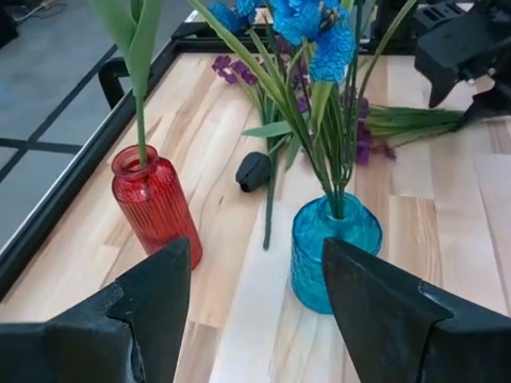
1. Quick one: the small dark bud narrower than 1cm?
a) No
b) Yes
a) No
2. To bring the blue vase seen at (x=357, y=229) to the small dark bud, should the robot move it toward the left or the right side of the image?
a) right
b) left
b) left
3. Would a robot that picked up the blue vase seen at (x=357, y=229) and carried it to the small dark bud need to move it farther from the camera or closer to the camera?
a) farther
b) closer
a) farther
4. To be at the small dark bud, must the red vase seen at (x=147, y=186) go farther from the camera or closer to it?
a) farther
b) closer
a) farther
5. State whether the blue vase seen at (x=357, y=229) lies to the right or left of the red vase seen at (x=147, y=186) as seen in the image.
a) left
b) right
b) right
